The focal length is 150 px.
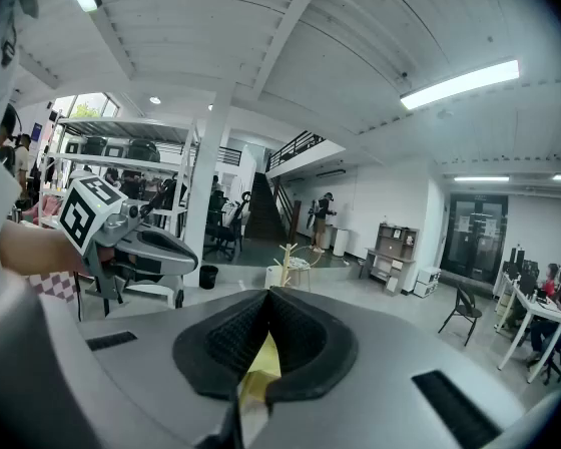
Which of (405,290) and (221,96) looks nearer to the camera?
(221,96)

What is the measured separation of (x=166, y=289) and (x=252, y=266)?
126.0 centimetres

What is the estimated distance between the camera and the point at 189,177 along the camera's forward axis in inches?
60.28

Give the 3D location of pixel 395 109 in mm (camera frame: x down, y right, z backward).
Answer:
(-1574, 1653, -1499)

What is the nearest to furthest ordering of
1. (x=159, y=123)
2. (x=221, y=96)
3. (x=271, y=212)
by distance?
1. (x=159, y=123)
2. (x=221, y=96)
3. (x=271, y=212)

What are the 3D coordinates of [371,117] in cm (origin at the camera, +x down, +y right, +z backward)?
(-164.5, 145.6, -185.5)

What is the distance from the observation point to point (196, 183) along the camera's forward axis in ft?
5.41

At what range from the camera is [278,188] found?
5889mm

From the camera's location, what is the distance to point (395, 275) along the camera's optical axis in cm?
244.6

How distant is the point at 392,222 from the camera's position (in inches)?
117.02

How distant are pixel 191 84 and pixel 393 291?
4711 millimetres

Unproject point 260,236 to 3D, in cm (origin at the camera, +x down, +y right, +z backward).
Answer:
(34.7, -58.0, -446.6)

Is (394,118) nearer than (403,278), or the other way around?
(394,118)

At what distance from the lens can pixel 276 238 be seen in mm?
4580

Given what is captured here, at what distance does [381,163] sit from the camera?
323.2 centimetres

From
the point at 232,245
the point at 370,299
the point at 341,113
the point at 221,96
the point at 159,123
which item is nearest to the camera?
the point at 159,123

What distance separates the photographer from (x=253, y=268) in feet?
7.46

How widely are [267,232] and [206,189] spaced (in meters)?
3.09

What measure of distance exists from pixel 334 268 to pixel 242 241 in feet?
7.00

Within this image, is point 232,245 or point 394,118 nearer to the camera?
point 394,118

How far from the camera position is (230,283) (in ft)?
7.10

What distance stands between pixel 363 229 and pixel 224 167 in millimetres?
6259

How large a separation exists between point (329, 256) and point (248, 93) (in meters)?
3.68
